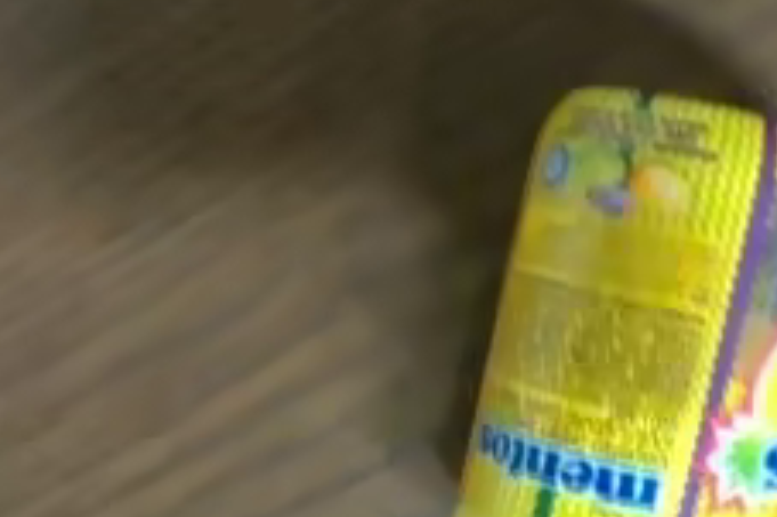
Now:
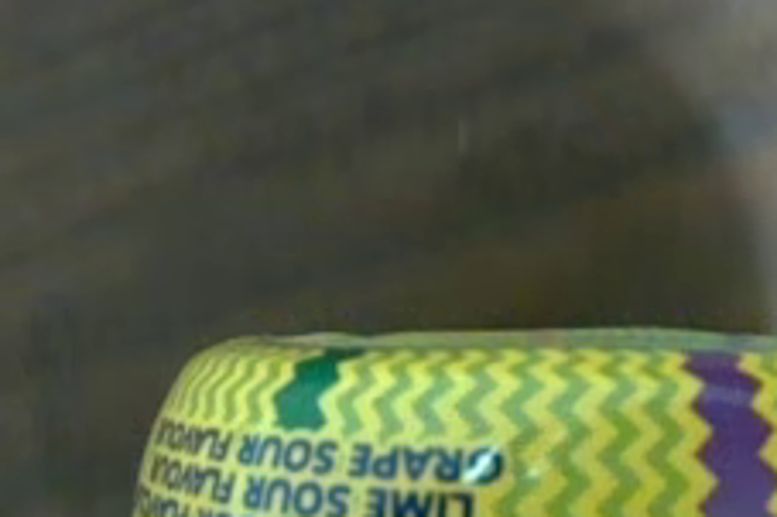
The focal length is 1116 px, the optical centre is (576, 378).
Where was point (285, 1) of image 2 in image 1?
[443, 58]
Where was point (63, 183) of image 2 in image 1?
[353, 151]
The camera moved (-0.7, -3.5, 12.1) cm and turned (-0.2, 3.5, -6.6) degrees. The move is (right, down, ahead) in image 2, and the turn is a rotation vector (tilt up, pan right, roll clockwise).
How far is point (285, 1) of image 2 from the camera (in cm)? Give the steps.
In image 1: (443, 58)
Lens distortion: small
With the camera's turn undone = (443, 58) rotated by (0.2, -3.5, 6.6) degrees = (412, 34)
Parallax in x = 412 - 285 = 127 px
Pixels from centre = 412 - 576 = -164 px
Depth = (focal length * move right - pixels from centre * move ahead) / parallax = (1116 * (-0.7) - (-164) * 12.1) / 127 = (-781.2 - (-1984.4)) / 127 = 1203.2 / 127 = 9.5 cm
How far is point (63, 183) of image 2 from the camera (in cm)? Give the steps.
In image 1: (353, 151)
Lens distortion: small
With the camera's turn undone = (353, 151) rotated by (0.2, -3.5, 6.6) degrees = (309, 115)
Parallax in x = 309 - 63 = 246 px
Pixels from centre = 309 - 576 = -267 px
Depth = (focal length * move right - pixels from centre * move ahead) / parallax = (1116 * (-0.7) - (-267) * 12.1) / 246 = (-781.2 - (-3230.7)) / 246 = 2449.5 / 246 = 10.0 cm
